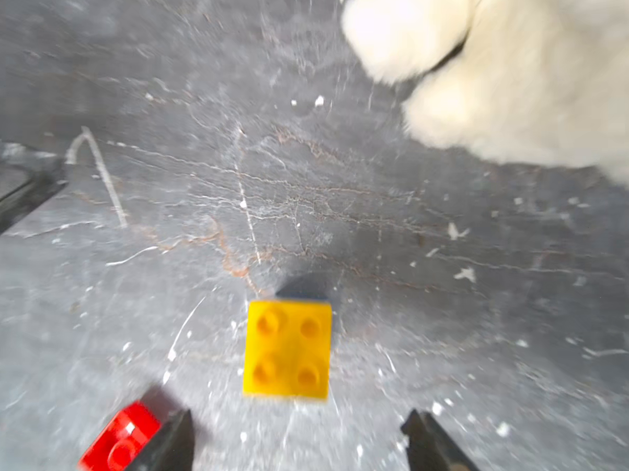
<question>Suppose the camera faces due south. Is the red brick at [118, 444] on the west or east side of the yellow brick at [288, 351]?</question>
<answer>east</answer>
<question>Looking at the front of a transparency of this image, is the red brick at [118, 444] on the left or right of the yellow brick at [288, 351]?</question>
<answer>left</answer>
<question>Which of the red brick at [118, 444] or the yellow brick at [288, 351] has the larger y coordinate if y increases downward in the image?</question>
<answer>the red brick</answer>
